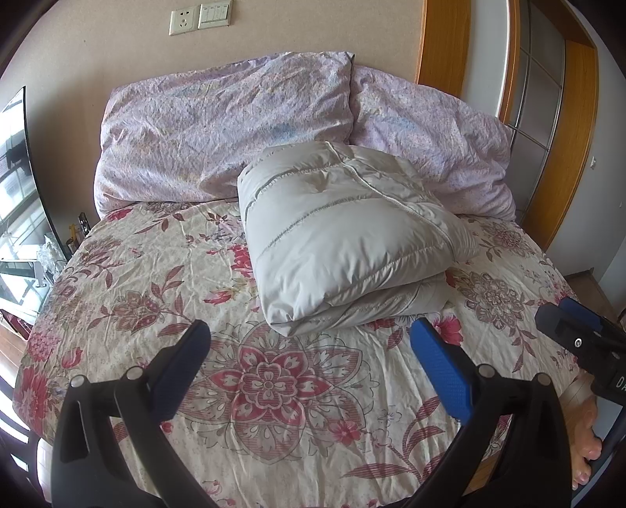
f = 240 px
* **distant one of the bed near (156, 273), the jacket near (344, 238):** The bed.
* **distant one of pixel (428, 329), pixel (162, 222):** Pixel (162, 222).
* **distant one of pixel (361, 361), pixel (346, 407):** Pixel (361, 361).
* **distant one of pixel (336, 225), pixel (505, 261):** Pixel (505, 261).
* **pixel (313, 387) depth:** 21 cm.
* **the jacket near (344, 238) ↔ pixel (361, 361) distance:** 13 cm.
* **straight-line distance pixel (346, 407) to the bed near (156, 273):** 31 cm.
